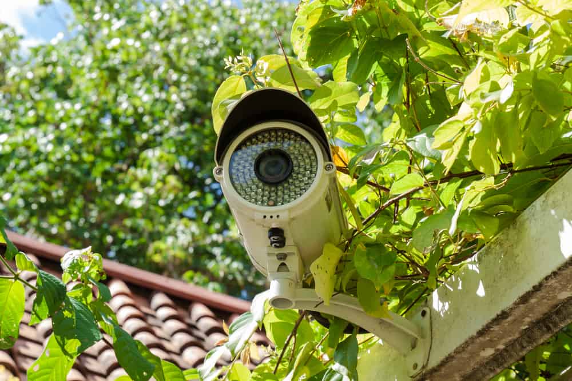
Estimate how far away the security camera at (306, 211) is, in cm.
116.1
